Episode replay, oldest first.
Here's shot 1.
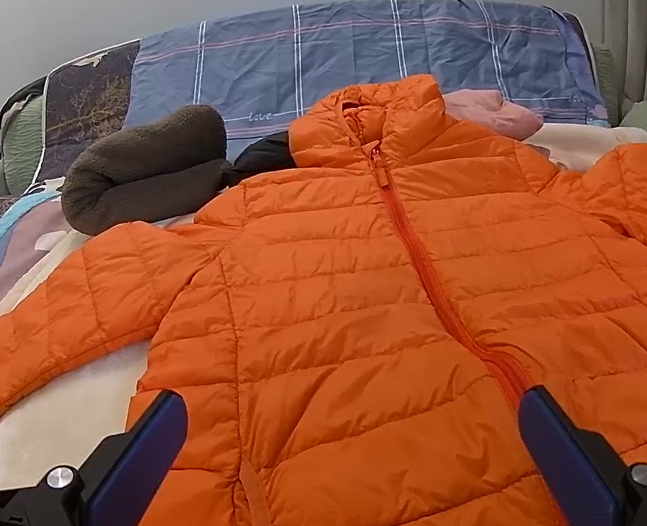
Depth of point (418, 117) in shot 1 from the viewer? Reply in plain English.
Around 44.4 cm.

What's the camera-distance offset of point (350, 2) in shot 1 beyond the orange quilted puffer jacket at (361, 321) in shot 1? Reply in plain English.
About 84.0 cm.

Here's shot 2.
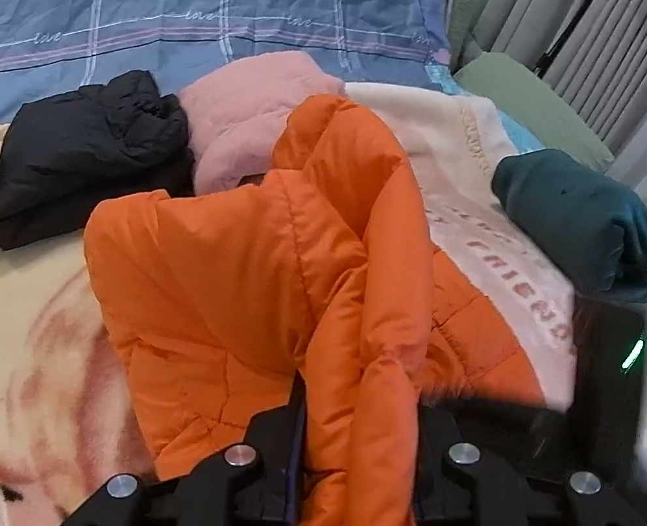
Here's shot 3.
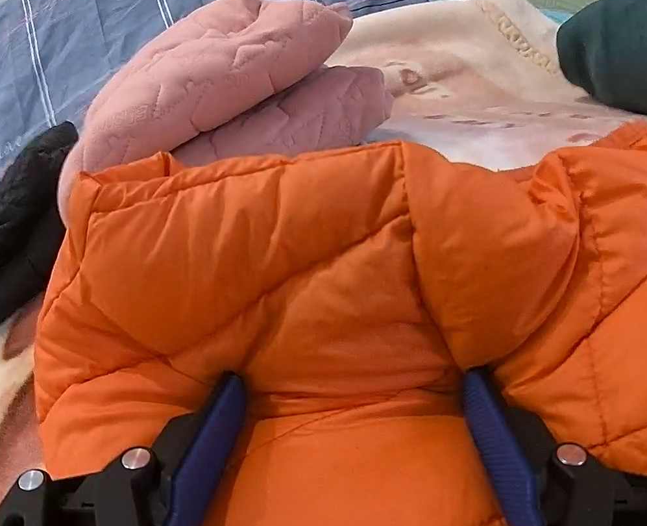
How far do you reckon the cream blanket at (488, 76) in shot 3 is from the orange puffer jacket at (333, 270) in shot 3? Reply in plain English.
It's about 48.3 cm.

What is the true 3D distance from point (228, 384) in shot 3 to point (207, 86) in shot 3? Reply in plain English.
Just about 17.1 cm.

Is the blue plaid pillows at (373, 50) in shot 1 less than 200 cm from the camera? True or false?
true

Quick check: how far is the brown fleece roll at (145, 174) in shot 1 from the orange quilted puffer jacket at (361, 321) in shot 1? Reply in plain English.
My estimate is 43.3 cm.

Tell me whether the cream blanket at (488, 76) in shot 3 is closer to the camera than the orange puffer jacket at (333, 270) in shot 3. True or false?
false

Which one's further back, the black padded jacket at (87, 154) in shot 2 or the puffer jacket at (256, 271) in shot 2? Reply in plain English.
That would be the black padded jacket.

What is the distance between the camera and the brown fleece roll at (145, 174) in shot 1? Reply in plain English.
The brown fleece roll at (145, 174) in shot 1 sits about 53.0 cm away.

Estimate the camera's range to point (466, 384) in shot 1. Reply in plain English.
Looks like 17.3 cm.

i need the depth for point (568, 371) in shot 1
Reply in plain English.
17.7 cm, roughly.

